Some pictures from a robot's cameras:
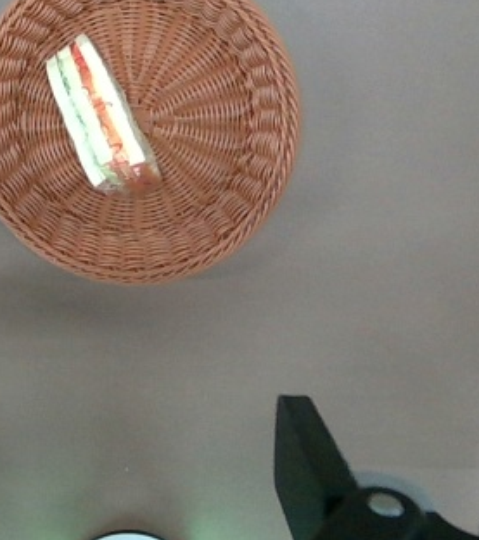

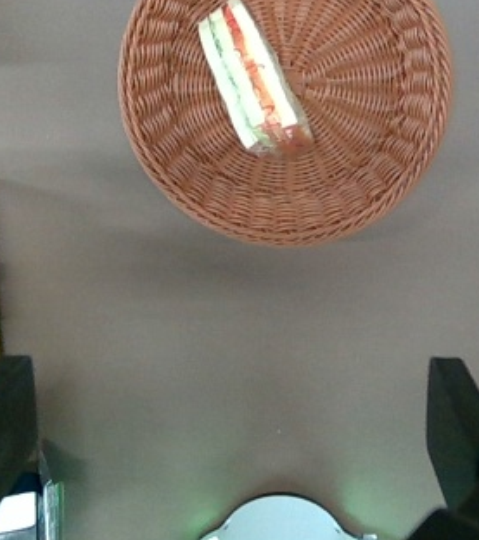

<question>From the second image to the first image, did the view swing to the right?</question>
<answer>yes</answer>
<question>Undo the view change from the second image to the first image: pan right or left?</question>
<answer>left</answer>
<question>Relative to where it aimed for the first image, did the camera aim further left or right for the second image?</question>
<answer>left</answer>
